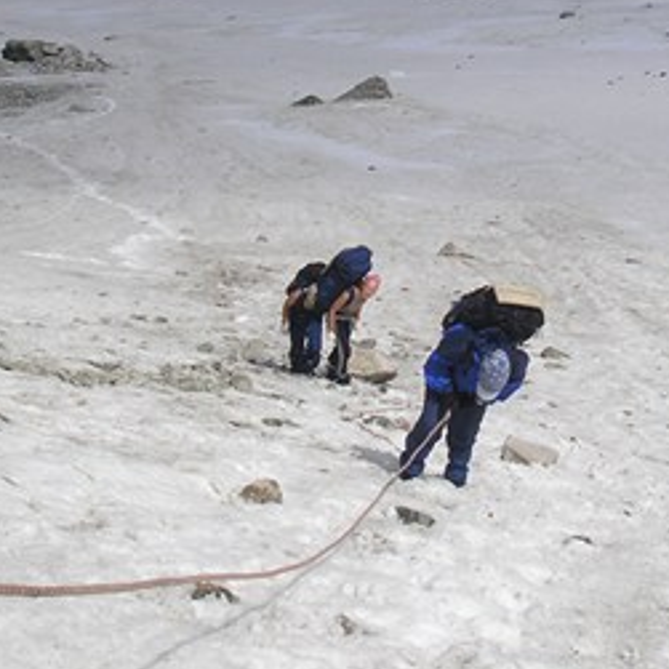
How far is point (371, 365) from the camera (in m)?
8.70
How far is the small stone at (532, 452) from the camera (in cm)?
708.2
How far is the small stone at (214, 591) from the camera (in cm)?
464.6
